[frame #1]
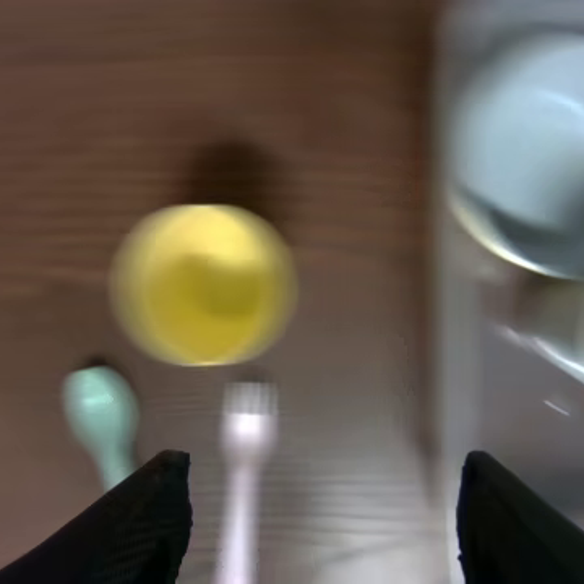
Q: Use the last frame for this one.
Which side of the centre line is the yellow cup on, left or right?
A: Left
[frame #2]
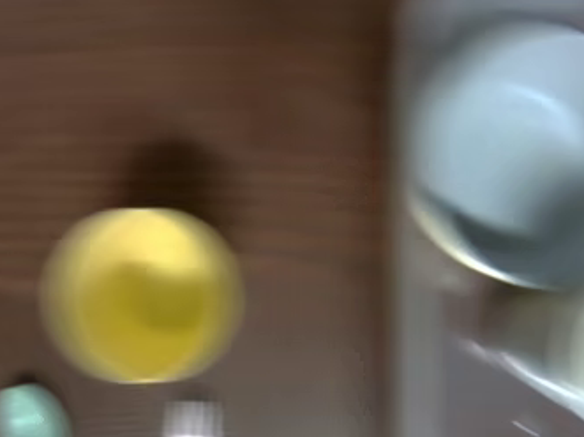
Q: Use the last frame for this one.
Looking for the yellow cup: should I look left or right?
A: Left
